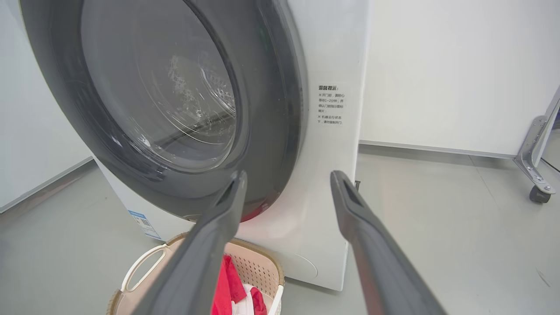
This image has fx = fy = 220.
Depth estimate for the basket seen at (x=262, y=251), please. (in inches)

16.3

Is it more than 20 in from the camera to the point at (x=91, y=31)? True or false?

False

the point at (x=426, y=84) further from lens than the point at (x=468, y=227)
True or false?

True

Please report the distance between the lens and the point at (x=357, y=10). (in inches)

7.1

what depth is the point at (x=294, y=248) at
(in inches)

15.8

